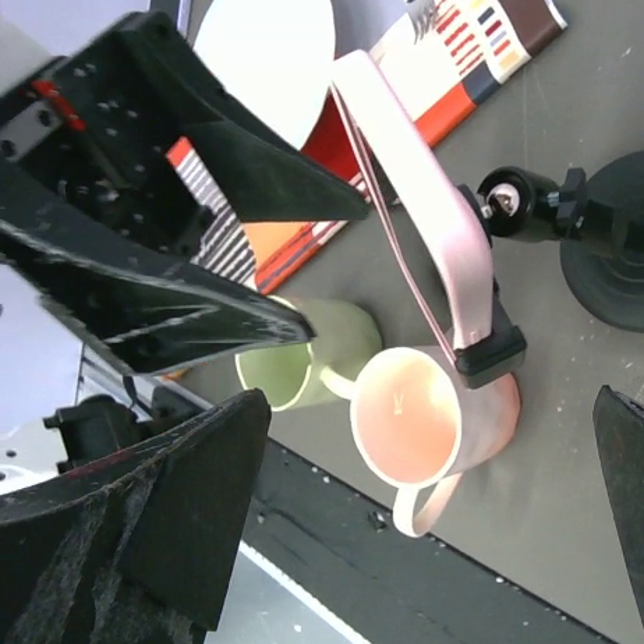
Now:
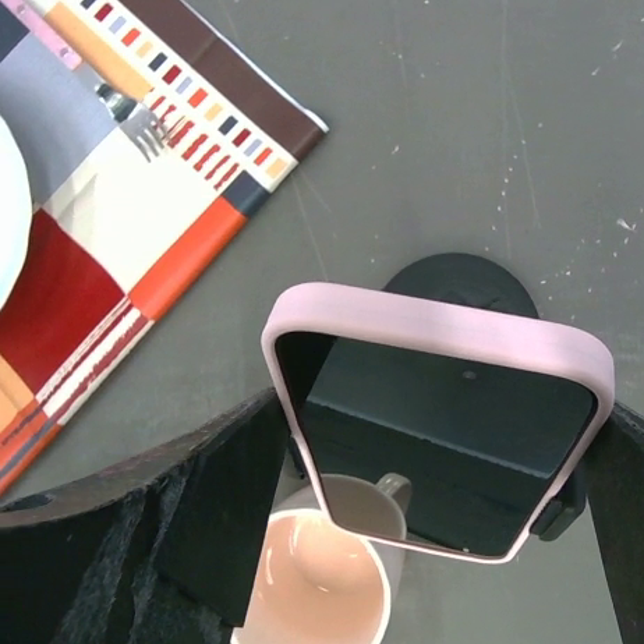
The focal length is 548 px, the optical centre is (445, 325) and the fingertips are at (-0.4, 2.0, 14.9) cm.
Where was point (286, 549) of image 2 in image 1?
[422, 393]
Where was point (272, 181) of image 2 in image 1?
[502, 73]
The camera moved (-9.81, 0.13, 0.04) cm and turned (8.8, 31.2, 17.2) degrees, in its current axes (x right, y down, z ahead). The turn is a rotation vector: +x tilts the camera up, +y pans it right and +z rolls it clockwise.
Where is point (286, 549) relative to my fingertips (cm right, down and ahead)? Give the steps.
Same point in image 1: (422, 393)
Lens distortion: small
With the camera's turn undone = (422, 393) rotated by (-8.8, -31.2, -17.2) degrees = (122, 560)
Shift in x = 122 - 286 = -164 px
Pixels from centre = 122 - 445 = -323 px
Depth = (focal length * move right - pixels from centre * move ahead) / shift = (548 * (-9.81) - (-323) * 0.04) / (-164) = (-5375.88 - (-12.92)) / (-164) = -5362.96 / (-164) = 32.7 cm
Right of the camera: about -9.6 cm
Down from the camera: about 13.5 cm
Offset = (right, down, depth) - fingertips = (-9.6, 13.5, 32.7) - (-0.4, 2.0, 14.9) = (-9.2, 11.5, 17.8) cm
Between the fingers? no
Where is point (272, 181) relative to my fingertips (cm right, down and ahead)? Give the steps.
Same point in image 1: (502, 73)
Lens distortion: small
With the camera's turn undone = (502, 73) rotated by (-8.8, -31.2, -17.2) degrees = (122, 185)
Shift in x = 122 - 272 = -150 px
Pixels from centre = 122 - 445 = -323 px
Depth = (focal length * move right - pixels from centre * move ahead) / shift = (548 * (-9.81) - (-323) * 0.04) / (-150) = (-5375.88 - (-12.92)) / (-150) = -5362.96 / (-150) = 35.8 cm
Right of the camera = (x - centre x) * depth / focal length = (272 - 445) * 35.8 / 548 = -11.3 cm
Down from the camera = (y - centre y) * depth / focal length = (181 - 325) * 35.8 / 548 = -9.4 cm
Offset = (right, down, depth) - fingertips = (-11.3, -9.4, 35.8) - (-0.4, 2.0, 14.9) = (-10.9, -11.4, 20.9) cm
Between the fingers? no
